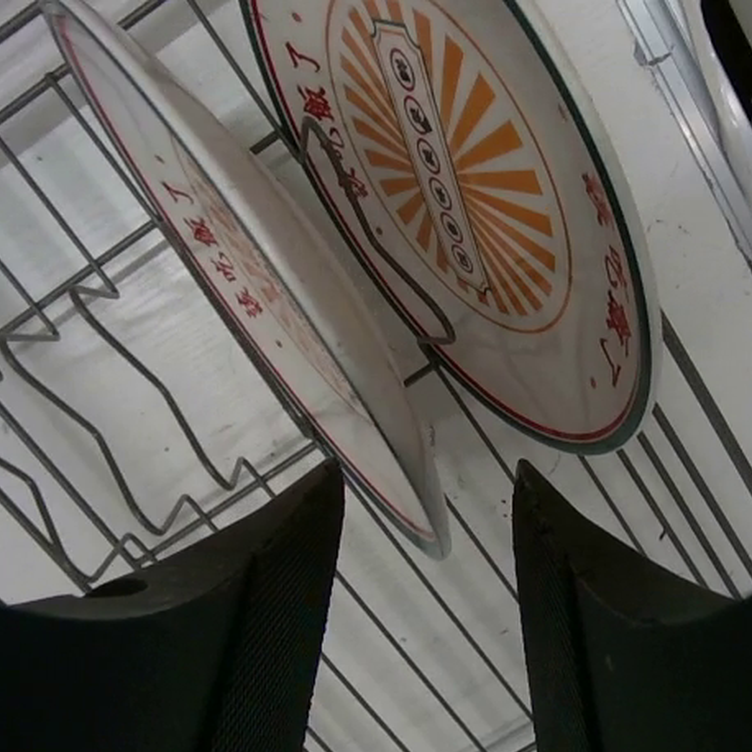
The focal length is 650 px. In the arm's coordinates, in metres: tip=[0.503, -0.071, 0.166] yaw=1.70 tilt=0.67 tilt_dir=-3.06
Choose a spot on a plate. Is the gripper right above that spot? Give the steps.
Plate: pixel (455, 110)
Going straight down, the gripper lands at: (426, 475)
Offset right in the picture ~ 0.007 m
Offset up in the picture ~ 0.086 m
Picture right, in the arm's axes = (cos(yaw), sin(yaw)) = (cos(1.70), sin(1.70)) = (-0.129, 0.992)
Picture up, in the arm's axes = (-sin(yaw), cos(yaw)) = (-0.992, -0.129)
Move = offset right * picture right + offset up * picture up = 0.007 * (-0.129, 0.992) + 0.086 * (-0.992, -0.129) = (-0.086, -0.004) m
Target = tip + move = (0.503, -0.071) + (-0.086, -0.004) = (0.417, -0.075) m
Length of the move = sqrt((-0.086)**2 + (-0.004)**2) = 0.086 m
Lined up (within 0.02 m)? 0.086 >= 0.02, so no
